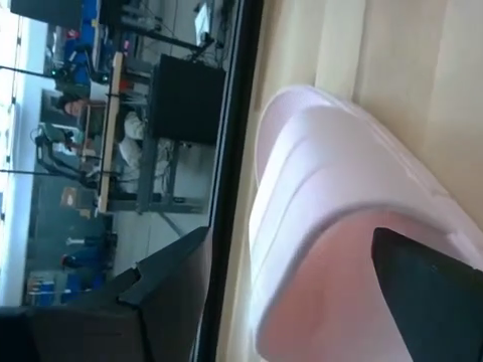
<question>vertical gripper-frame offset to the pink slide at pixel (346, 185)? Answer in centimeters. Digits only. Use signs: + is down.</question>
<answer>-1.9</answer>
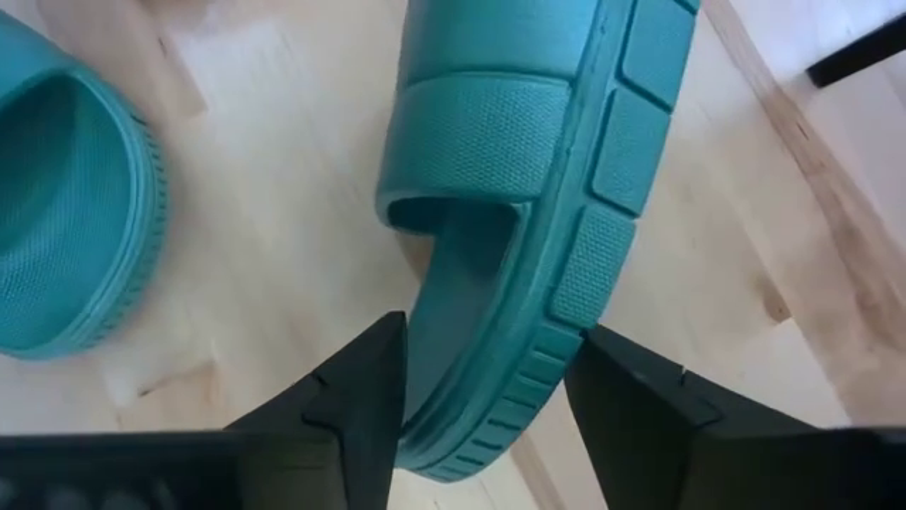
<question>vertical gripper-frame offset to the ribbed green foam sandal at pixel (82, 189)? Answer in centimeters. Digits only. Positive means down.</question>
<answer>-1.8</answer>
